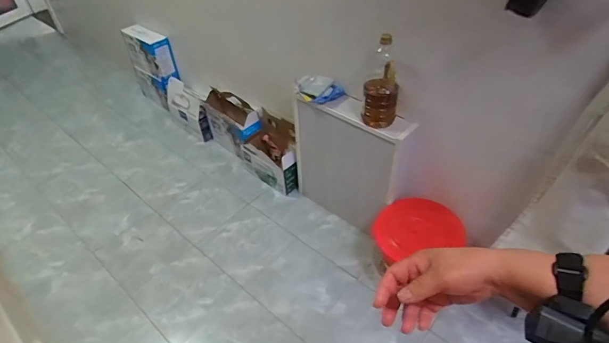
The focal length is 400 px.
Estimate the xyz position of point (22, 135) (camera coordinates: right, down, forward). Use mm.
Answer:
(-1623, -206, 2276)

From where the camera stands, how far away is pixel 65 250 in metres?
1.603

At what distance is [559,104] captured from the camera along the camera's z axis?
0.924m

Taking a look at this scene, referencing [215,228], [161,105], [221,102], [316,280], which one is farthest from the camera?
[161,105]

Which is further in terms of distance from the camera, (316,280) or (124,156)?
(124,156)

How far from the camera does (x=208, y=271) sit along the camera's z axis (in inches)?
60.50

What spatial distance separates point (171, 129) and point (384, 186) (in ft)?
4.276

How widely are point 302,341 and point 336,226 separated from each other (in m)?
0.481

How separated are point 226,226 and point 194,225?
14.3 centimetres

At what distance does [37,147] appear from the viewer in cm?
217.1

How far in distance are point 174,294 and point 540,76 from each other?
53.56 inches

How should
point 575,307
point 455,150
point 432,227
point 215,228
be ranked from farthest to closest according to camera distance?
point 215,228 → point 432,227 → point 455,150 → point 575,307

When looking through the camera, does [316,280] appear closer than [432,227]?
No

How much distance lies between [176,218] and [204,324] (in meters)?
0.512

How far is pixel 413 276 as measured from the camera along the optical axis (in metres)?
0.447

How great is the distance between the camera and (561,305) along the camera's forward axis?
0.374m

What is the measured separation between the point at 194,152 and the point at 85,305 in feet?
2.770

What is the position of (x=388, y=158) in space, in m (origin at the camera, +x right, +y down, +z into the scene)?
(0.273, -0.041, 1.284)

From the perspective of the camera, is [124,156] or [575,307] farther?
[124,156]

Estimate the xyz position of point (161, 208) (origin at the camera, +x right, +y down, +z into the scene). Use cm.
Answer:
(-64.5, 16.6, 178.1)

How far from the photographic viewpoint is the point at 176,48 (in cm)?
207.9

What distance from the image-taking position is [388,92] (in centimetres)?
121.8

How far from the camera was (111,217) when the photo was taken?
1.791m
